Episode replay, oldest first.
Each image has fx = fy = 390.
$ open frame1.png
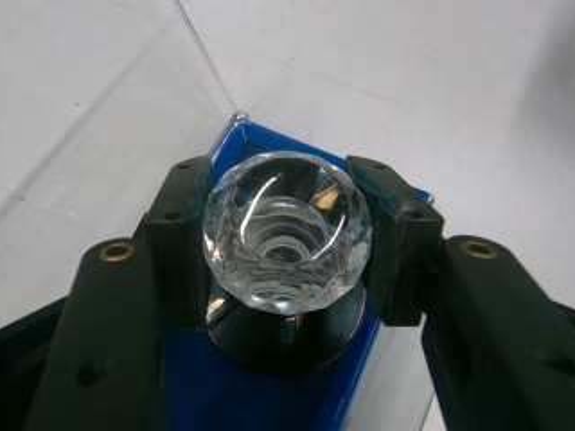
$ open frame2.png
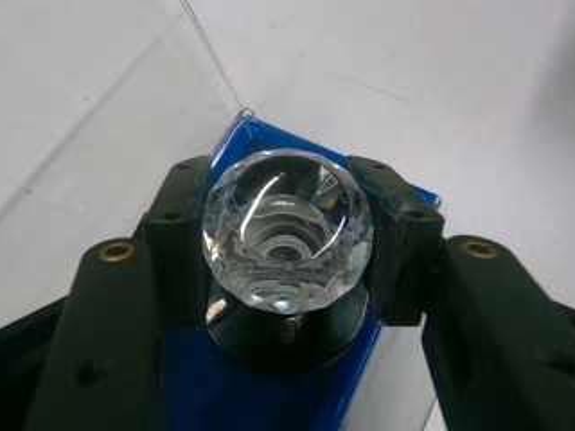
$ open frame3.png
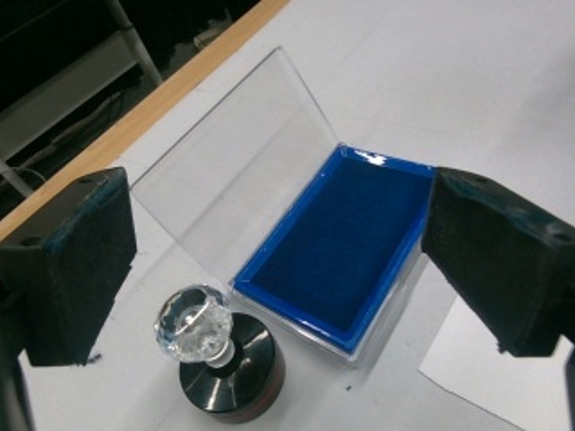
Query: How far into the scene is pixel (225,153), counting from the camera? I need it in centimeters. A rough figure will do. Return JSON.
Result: {"estimate_cm": 24}
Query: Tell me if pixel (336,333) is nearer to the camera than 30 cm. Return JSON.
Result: {"estimate": true}
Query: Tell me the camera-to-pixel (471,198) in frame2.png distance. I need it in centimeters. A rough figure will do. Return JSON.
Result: {"estimate_cm": 17}
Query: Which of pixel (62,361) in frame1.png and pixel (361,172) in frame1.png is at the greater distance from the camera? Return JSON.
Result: {"estimate": "pixel (361,172) in frame1.png"}
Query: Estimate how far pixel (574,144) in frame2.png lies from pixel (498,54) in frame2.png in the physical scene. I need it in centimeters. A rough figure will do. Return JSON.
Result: {"estimate_cm": 6}
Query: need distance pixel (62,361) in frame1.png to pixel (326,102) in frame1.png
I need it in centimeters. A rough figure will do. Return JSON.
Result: {"estimate_cm": 16}
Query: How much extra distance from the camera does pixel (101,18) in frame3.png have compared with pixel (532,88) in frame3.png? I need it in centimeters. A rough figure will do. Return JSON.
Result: {"estimate_cm": 121}
